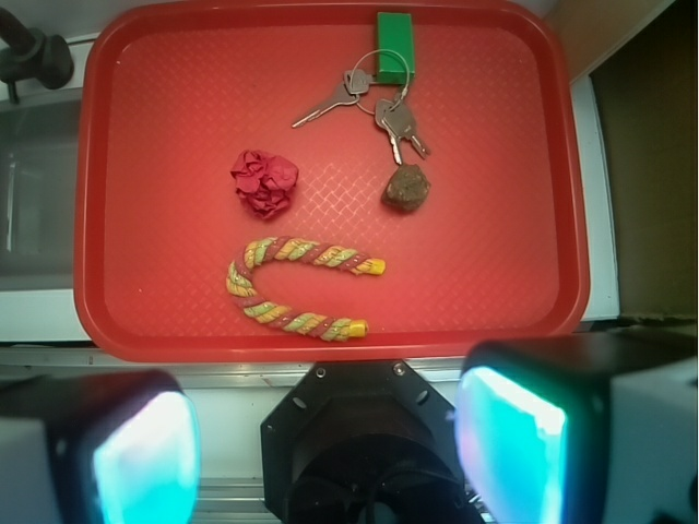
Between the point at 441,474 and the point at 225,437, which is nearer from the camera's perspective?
the point at 441,474

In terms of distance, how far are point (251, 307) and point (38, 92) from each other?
28.4cm

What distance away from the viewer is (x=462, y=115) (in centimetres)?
30.3

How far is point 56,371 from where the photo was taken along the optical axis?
0.936 feet

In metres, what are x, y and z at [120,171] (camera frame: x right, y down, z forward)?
(-0.175, -0.079, 0.291)

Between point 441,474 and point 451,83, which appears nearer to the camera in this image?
point 441,474

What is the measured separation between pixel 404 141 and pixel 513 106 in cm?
10.5

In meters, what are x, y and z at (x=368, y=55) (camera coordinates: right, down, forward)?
(0.031, -0.180, 0.300)

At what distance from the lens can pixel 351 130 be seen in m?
0.298

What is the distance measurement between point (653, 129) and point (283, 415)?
14.74 inches

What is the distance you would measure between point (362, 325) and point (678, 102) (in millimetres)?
292

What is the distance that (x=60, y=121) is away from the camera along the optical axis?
0.991ft

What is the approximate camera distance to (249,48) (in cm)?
30.0

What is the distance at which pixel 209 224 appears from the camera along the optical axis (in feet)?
0.954

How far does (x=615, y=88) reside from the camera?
0.965 feet

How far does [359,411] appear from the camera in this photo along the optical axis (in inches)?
9.62

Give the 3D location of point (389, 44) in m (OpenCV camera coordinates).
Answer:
(0.047, -0.184, 0.289)

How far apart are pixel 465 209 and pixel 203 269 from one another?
22.1 centimetres

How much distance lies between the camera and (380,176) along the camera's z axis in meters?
0.297

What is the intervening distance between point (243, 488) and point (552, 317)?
0.292m

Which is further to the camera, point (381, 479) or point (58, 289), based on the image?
point (58, 289)
